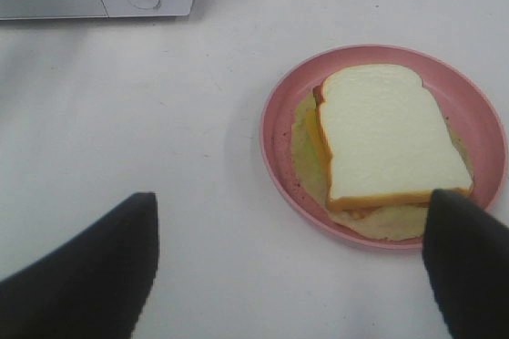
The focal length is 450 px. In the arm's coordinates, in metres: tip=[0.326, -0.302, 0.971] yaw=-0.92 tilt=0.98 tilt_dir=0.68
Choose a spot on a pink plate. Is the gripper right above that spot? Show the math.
Pink plate: pixel (474, 120)
Where the gripper would land: below the picture
Offset right in the picture ~ 0.166 m
Offset up in the picture ~ 0.183 m
Picture right, in the arm's axes = (cos(yaw), sin(yaw)) = (cos(-0.92), sin(-0.92)) = (0.606, -0.796)
Picture up, in the arm's axes = (-sin(yaw), cos(yaw)) = (0.796, 0.606)
Move = offset right * picture right + offset up * picture up = 0.166 * (0.606, -0.796) + 0.183 * (0.796, 0.606) = (0.246, -0.021) m
New position = tip + move = (0.326, -0.302) + (0.246, -0.021) = (0.572, -0.323) m
Length of the move = sqrt(0.246**2 + (-0.021)**2) = 0.247 m
Lined up (within 0.02 m)? 0.247 >= 0.02, so no
